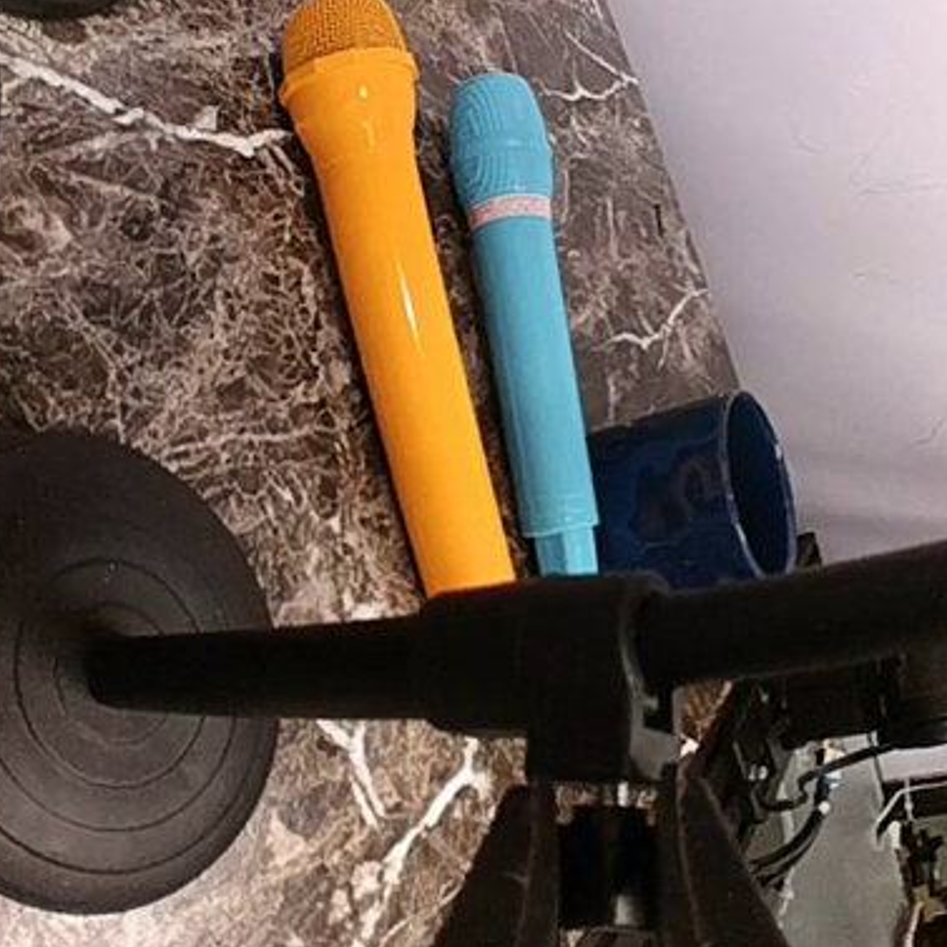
The orange microphone at (x=347, y=94) lies roughly 9.4in from the fingertips.
The blue microphone at (x=498, y=131) lies roughly 12.0in from the fingertips.
